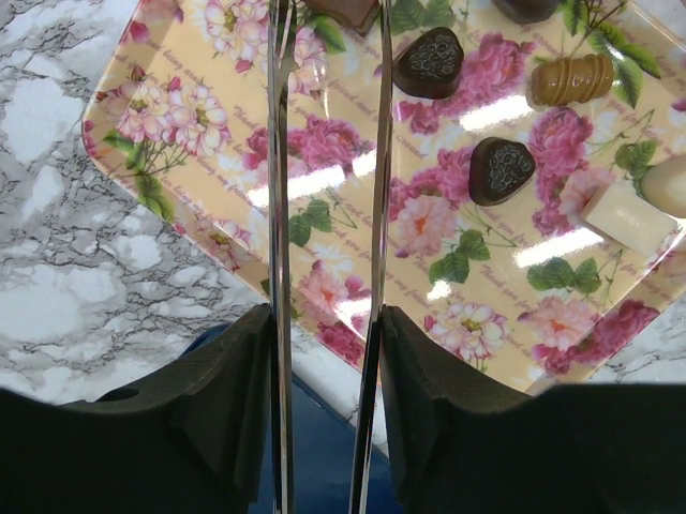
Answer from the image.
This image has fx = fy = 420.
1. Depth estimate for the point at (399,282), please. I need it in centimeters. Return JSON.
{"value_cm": 23.2}
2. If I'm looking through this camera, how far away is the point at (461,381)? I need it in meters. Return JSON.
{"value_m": 0.080}
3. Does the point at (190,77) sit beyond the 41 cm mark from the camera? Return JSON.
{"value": false}
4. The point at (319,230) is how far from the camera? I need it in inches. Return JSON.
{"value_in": 9.1}
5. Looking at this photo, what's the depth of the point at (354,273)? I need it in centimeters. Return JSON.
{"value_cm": 23.5}
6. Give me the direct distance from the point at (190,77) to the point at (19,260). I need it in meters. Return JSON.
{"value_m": 0.169}
